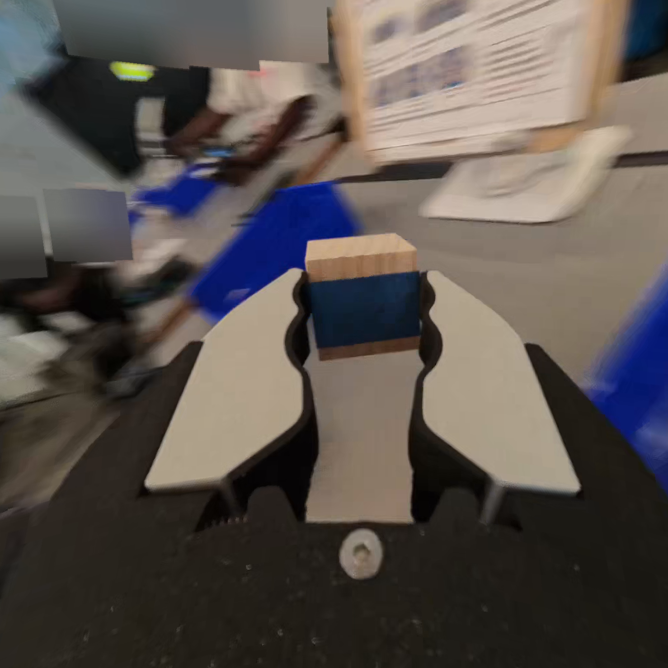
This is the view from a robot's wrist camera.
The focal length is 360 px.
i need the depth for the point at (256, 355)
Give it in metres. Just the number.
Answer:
0.09
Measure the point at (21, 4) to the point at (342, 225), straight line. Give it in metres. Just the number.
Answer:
5.39
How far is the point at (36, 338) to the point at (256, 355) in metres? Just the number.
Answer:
5.64
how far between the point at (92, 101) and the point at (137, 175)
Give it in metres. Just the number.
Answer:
0.65
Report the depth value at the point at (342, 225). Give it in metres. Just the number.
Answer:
0.63
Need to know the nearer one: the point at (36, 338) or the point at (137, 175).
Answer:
point at (137, 175)
